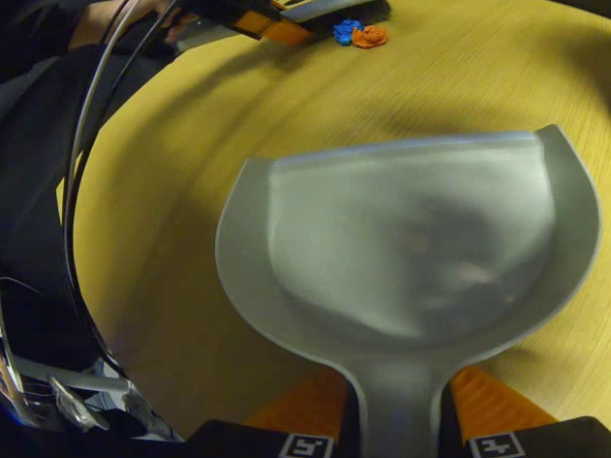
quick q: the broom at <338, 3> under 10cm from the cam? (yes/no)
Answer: No
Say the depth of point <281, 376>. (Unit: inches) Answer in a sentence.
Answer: The camera sees point <281, 376> at a depth of 6.8in.
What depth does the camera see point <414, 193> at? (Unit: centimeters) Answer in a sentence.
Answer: The estimated depth of point <414, 193> from the camera is 16.6cm.
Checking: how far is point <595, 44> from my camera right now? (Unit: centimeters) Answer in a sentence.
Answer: Point <595, 44> lies at roughly 16.6cm from the camera.
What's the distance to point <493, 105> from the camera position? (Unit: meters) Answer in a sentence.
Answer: In camera coordinates, point <493, 105> has a depth of 0.186m.
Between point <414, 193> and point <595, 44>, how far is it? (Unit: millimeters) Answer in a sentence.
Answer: The distance from point <595, 44> to point <414, 193> is 321mm.
